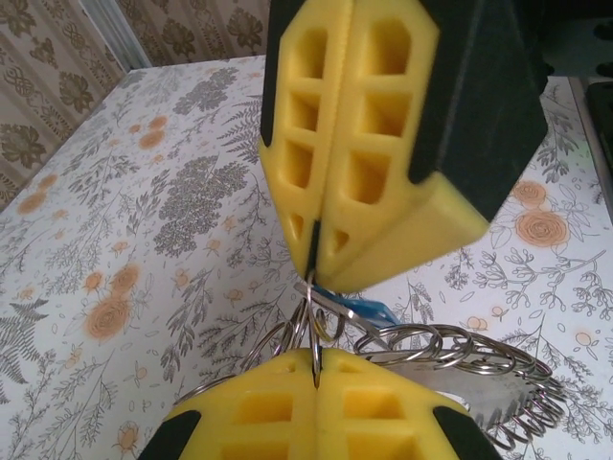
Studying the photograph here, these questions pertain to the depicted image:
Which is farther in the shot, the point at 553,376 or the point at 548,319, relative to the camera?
the point at 548,319

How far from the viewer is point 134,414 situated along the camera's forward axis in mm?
290

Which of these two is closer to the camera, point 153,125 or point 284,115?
point 284,115

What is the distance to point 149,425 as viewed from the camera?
0.926 ft

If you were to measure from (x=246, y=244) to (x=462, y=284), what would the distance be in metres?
0.202

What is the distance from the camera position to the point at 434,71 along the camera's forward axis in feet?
0.199

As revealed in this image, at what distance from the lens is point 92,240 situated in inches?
16.95

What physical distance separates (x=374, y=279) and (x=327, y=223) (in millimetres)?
20

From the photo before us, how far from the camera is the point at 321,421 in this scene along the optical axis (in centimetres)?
6.1

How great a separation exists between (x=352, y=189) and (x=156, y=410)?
28.8cm

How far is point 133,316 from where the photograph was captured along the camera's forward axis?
34.9 centimetres

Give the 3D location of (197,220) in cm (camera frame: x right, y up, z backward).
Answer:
(-12.3, 1.1, -41.0)

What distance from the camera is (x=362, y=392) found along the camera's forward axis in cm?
7.1

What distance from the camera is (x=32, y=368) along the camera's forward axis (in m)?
0.339

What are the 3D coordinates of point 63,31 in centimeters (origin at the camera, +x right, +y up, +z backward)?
(-41.7, 33.8, -62.5)

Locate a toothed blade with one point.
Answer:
(455,385)

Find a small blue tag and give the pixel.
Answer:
(369, 309)

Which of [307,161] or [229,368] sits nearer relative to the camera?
[307,161]

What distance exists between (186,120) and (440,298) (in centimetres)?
44.0
